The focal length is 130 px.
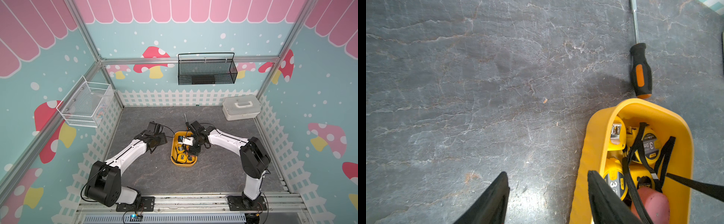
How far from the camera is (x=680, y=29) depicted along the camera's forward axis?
30.3 centimetres

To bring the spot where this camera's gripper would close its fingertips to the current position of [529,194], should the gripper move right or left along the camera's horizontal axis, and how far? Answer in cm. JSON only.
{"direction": "left", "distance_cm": 2.6}

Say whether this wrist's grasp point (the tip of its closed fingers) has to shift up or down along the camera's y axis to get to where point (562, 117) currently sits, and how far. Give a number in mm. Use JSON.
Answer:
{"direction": "up", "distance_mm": 38}

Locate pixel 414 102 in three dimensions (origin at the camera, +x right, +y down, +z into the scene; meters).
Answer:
(-0.161, -0.007, 0.151)

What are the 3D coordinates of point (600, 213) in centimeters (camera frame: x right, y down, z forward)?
(3.3, 6.1, 7.8)

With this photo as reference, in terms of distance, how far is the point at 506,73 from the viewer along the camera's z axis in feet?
0.598

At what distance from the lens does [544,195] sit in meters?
0.187

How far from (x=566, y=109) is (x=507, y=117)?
0.301 ft

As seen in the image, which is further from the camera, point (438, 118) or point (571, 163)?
point (571, 163)

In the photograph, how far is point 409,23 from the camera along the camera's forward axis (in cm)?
15.4

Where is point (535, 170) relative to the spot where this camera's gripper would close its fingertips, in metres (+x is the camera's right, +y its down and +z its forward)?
(-0.017, 0.036, 0.090)

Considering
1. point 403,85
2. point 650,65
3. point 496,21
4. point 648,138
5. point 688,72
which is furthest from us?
point 688,72

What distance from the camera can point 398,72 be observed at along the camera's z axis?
149 mm

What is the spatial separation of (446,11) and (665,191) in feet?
1.363

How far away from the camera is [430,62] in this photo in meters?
0.158

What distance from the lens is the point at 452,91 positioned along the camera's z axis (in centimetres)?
16.2

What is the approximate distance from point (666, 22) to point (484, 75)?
1.340ft

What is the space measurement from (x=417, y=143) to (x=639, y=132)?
31.0cm

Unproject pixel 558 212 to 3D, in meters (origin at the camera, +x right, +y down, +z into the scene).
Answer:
(0.018, 0.148, 0.191)

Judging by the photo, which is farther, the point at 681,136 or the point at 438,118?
the point at 681,136

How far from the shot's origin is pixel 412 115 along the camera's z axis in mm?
150

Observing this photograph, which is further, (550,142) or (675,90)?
(675,90)

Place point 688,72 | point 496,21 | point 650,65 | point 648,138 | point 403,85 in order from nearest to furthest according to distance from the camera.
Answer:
point 403,85 → point 496,21 → point 648,138 → point 650,65 → point 688,72

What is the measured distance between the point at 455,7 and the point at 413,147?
176 mm

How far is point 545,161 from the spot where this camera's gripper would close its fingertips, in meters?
0.098

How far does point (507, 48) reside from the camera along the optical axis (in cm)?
18.5

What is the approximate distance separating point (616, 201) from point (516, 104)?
0.499ft
